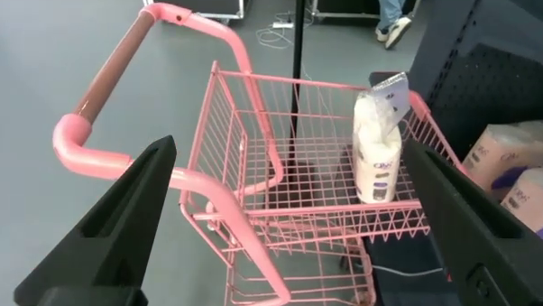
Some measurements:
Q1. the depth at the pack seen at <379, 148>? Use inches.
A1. 19.8

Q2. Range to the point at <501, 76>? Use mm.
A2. 624

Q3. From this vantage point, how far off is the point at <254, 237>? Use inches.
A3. 17.7

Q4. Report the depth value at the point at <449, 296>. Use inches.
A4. 35.6

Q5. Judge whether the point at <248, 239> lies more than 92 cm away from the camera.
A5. No.

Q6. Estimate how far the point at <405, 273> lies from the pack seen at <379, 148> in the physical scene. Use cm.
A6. 64.5

